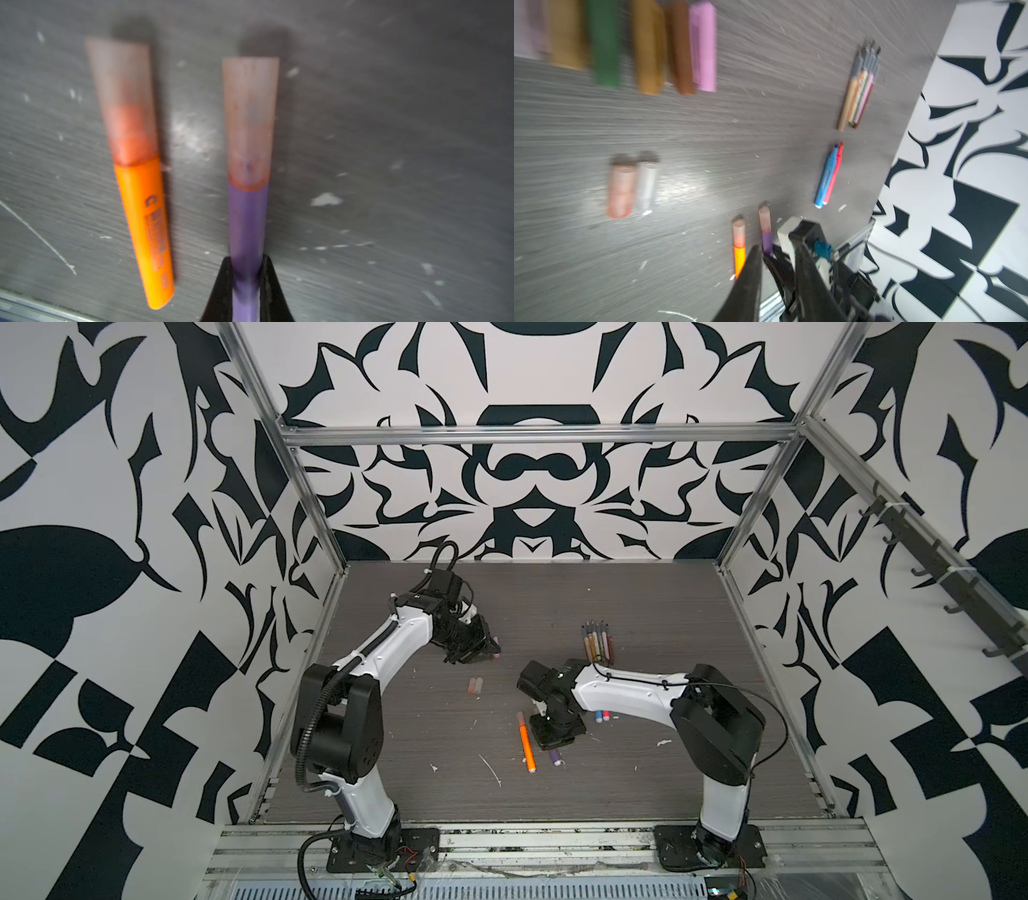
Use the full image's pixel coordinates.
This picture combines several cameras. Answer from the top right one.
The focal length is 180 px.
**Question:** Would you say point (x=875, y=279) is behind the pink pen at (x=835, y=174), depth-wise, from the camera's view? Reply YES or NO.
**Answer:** YES

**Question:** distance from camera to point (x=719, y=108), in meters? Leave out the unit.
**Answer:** 0.174

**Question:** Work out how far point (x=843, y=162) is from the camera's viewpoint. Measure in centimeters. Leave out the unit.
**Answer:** 38.4

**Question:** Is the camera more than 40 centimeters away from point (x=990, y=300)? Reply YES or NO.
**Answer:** YES

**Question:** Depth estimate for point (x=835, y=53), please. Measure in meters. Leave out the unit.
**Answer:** 0.253

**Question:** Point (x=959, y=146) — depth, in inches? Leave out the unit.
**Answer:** 21.7

